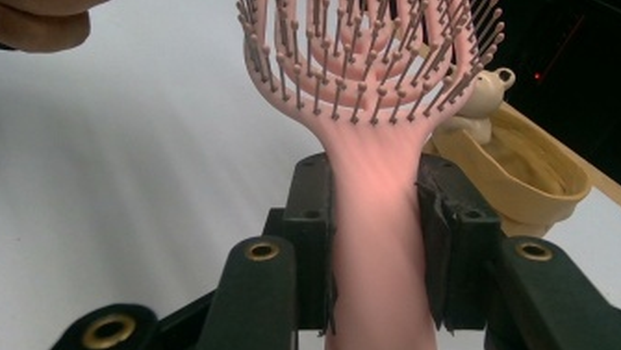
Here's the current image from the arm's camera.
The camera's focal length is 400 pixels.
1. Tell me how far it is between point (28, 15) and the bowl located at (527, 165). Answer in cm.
Around 23.4 cm.
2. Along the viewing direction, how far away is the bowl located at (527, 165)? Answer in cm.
Roughly 21.6 cm from the viewpoint.
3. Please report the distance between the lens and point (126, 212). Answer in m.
Somewhere near 0.198 m.
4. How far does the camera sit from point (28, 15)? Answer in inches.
Somewhere near 5.6 in.
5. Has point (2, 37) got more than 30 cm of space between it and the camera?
no
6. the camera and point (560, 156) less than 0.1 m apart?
no
